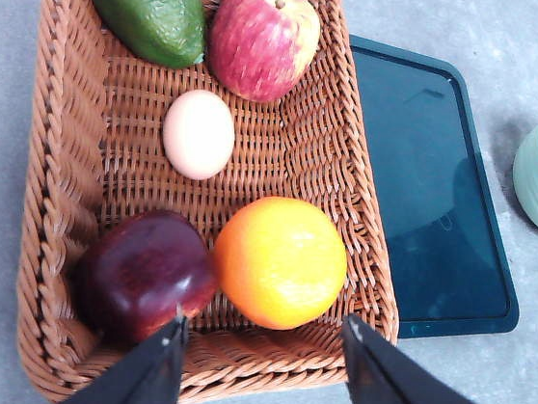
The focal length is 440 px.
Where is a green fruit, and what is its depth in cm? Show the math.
Location: (152, 24)
Edge pixels: (112, 30), (203, 30)
Size in pixels = 203 - 112 = 91 px
Physical size ~ 6.0 cm
Distance = focal length * physical size / size in pixels = 440 * 6.0 / 91 = 29.0 cm
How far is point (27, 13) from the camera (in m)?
0.291
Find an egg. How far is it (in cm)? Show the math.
Location: (200, 134)
Edge pixels: (198, 90), (198, 179)
Size in pixels = 179 - 90 = 89 px
Physical size ~ 5.6 cm
Distance = focal length * physical size / size in pixels = 440 * 5.6 / 89 = 27.7 cm
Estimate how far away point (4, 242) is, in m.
0.245
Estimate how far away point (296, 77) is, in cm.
29.7
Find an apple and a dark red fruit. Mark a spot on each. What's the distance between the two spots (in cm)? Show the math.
Apple: at (265, 41), depth ~ 27.1 cm
Dark red fruit: at (146, 274), depth ~ 20.1 cm
Difference across the image ~ 14.6 cm
Depth difference = 27.1 - 20.1 = 7.0 cm
Total distance = sqrt(difference across the image**2 + depth difference**2) = sqrt(14.6**2 + 7.0**2) = 16.2 cm
